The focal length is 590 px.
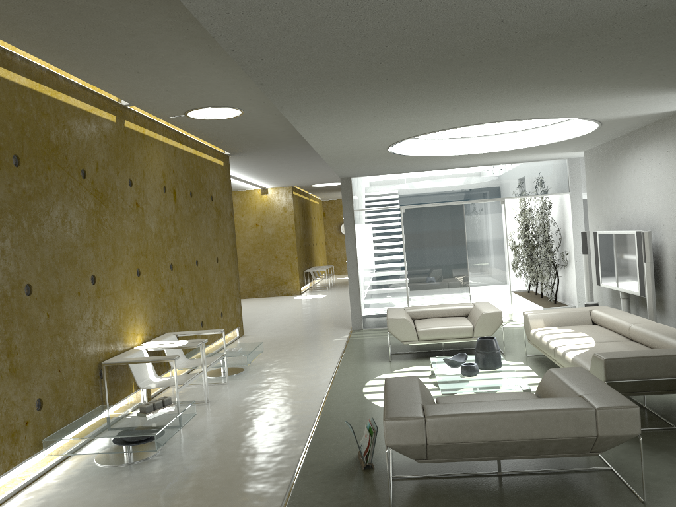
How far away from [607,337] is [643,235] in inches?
50.4

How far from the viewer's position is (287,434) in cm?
507

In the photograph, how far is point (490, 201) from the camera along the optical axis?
10050mm

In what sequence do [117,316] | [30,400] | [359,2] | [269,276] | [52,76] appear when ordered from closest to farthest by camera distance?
1. [359,2]
2. [30,400]
3. [52,76]
4. [117,316]
5. [269,276]

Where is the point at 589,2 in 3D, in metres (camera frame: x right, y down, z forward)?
(1.21, -1.20, 2.81)

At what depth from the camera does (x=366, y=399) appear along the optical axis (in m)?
5.96

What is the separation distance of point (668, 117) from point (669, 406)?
126 inches

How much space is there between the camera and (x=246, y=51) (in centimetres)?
313

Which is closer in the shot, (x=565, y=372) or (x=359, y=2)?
(x=359, y=2)

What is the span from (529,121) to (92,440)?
6.21 meters

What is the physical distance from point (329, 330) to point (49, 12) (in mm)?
7543

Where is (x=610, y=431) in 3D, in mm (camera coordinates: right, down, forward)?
(1566, 1023, 3367)

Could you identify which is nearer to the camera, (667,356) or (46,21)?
(46,21)

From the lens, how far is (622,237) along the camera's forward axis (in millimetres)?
7321

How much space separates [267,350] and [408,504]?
5.72m

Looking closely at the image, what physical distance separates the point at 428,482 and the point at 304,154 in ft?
27.1

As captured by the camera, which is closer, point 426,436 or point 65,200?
point 426,436

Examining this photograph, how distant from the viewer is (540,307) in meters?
10.4

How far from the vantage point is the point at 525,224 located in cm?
1201

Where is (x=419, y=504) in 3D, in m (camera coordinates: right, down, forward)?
(0.50, 1.54, 3.59)

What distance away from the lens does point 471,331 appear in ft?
24.5

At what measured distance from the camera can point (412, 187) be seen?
1021 cm

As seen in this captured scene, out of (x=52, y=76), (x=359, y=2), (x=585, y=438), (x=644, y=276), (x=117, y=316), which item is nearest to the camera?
(x=359, y=2)
